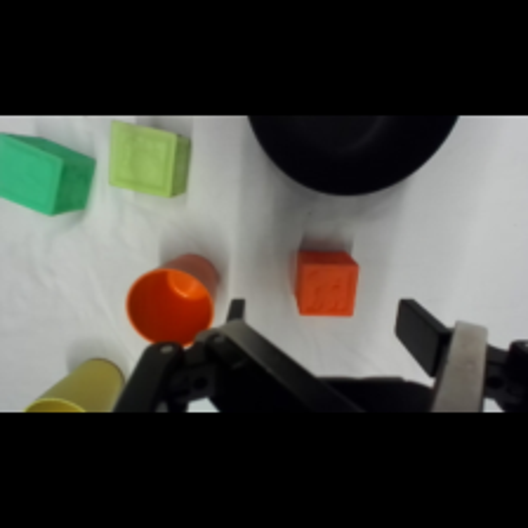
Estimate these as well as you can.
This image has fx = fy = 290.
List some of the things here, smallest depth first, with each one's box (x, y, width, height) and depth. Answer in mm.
1. teal green block: [111, 123, 80, 75], 245 mm
2. teal green block: [0, 134, 97, 80], 247 mm
3. red block: [297, 252, 64, 64], 269 mm
4. black bowl: [250, 116, 210, 80], 282 mm
5. orange cup: [127, 255, 92, 91], 319 mm
6. yellow cup: [26, 361, 99, 51], 321 mm

